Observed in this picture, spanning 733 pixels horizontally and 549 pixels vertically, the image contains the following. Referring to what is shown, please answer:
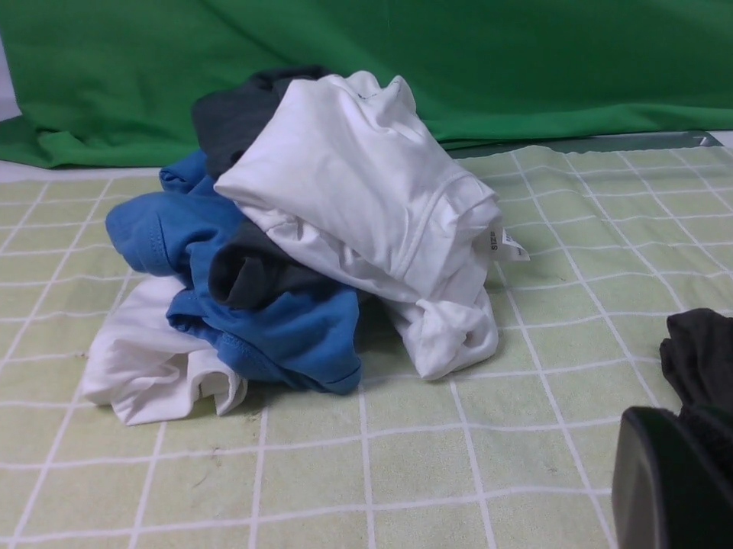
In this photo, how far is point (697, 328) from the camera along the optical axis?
34.7 centimetres

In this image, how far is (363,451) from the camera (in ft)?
1.027

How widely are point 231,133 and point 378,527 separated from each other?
0.251m

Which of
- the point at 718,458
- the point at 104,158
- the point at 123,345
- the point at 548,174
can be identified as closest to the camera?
the point at 718,458

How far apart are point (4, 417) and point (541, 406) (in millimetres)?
261

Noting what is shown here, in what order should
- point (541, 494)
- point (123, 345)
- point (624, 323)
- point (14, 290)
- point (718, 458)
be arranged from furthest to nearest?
point (14, 290) > point (624, 323) > point (123, 345) > point (541, 494) > point (718, 458)

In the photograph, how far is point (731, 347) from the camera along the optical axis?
346 millimetres

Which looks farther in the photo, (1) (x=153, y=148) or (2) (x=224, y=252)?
(1) (x=153, y=148)

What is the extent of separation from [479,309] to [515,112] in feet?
1.056

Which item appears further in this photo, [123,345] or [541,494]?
[123,345]

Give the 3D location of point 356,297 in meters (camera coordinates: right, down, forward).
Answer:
(-0.005, 0.012, 0.348)

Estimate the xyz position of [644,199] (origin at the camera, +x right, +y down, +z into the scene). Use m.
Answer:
(0.212, -0.058, 0.517)

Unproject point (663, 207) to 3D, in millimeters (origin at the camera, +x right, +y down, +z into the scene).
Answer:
(222, -50, 505)

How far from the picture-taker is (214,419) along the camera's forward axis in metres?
0.336

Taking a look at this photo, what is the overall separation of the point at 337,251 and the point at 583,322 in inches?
5.87

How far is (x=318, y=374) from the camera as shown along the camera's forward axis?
334 millimetres

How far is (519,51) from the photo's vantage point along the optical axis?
607 millimetres

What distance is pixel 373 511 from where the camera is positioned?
0.285 meters

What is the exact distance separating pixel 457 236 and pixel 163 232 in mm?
151

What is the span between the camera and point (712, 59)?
2.008ft

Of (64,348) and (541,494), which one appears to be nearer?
(541,494)

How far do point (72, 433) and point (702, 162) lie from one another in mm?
511

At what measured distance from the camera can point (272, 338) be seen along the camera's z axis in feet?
1.069
